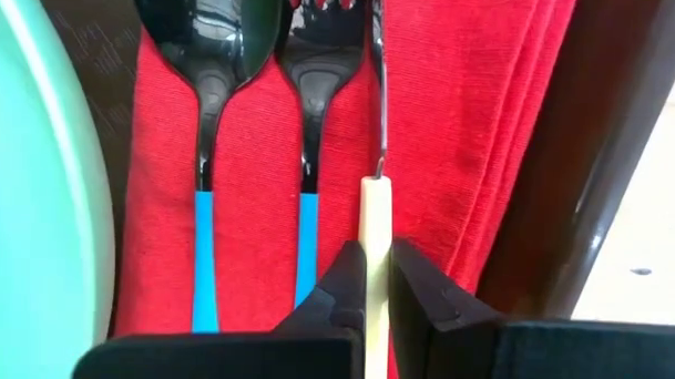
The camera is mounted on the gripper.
depth from camera for the red napkin at pixel (x=463, y=114) About 9.3 cm.
please estimate depth for point (x=555, y=147) About 9.4 cm.
Locate the fork and estimate the distance from the camera (cm). (x=308, y=114), 9.6 cm
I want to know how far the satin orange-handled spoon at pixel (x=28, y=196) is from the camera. Not in frame.
What's the depth to point (x=262, y=95)? About 9.8 cm.
How far is the knife from me, looking through this camera? About 9.4 cm.
